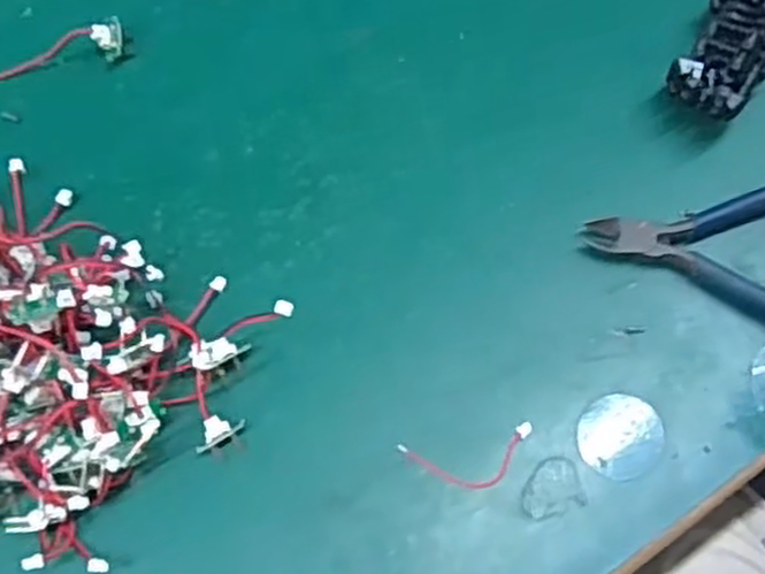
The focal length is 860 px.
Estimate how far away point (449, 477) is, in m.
0.279
